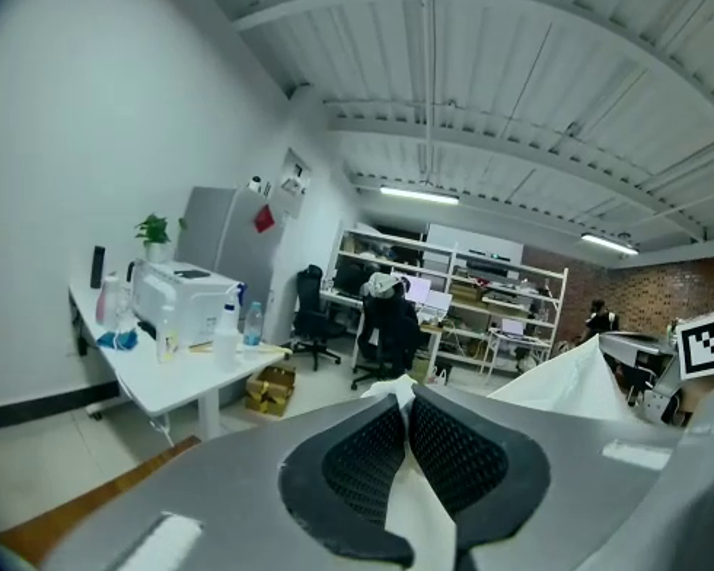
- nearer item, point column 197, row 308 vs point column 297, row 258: Point column 197, row 308.
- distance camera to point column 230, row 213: 1.19 metres.
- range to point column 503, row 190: 2.64 metres.
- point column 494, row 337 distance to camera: 2.83 metres.
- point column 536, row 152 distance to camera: 1.56 metres.
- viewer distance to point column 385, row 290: 1.86 metres.
